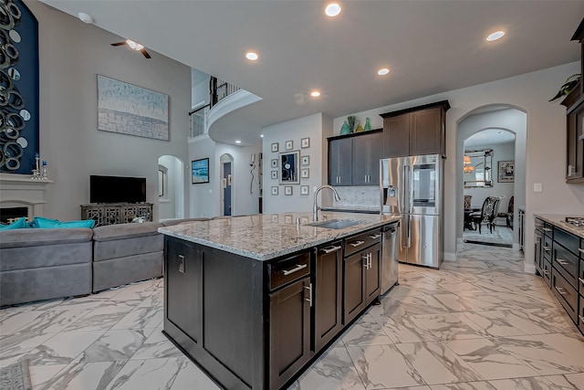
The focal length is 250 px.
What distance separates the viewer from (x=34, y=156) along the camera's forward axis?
499 cm

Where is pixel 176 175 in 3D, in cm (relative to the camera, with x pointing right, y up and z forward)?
(-461, 77, 980)

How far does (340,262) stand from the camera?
1.86 metres

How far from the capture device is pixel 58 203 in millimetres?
5586

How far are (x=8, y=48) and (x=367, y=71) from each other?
253 inches

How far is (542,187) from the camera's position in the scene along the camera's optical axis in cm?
344

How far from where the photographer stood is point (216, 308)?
151 cm

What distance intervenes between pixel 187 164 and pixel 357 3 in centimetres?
765

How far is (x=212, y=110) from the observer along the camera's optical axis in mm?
5598

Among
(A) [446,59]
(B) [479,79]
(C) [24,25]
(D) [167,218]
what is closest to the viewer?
(A) [446,59]

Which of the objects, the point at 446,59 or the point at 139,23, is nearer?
the point at 139,23

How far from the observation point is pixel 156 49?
2.84 meters

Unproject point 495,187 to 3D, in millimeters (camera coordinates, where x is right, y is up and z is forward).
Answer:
(7287, 261, 8766)

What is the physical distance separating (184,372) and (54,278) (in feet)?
6.91

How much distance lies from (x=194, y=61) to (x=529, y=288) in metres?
5.01

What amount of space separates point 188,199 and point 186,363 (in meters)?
7.95

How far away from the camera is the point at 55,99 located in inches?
217

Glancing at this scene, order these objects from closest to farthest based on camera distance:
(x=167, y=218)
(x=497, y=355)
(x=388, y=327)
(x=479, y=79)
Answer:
(x=497, y=355) → (x=388, y=327) → (x=479, y=79) → (x=167, y=218)

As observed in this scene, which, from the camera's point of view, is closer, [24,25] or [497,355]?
[497,355]

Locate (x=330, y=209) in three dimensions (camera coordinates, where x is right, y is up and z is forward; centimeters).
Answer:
(78, -29, 492)

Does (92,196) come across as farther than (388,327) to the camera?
Yes

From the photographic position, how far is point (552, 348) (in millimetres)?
1854

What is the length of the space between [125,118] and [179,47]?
17.1 ft
